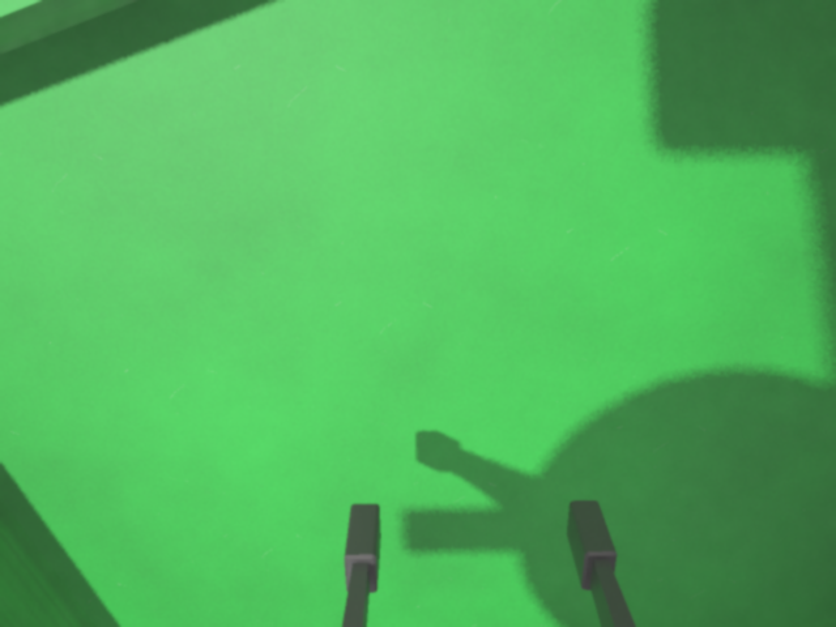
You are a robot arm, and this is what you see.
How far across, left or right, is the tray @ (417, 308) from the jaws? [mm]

11 millimetres left

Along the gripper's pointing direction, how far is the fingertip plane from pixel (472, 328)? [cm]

4 centimetres

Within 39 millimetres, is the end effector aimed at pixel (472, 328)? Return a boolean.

true

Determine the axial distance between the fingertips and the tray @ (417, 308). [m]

0.04 metres

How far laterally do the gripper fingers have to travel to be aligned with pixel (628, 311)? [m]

0.04 metres right

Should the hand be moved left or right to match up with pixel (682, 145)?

right

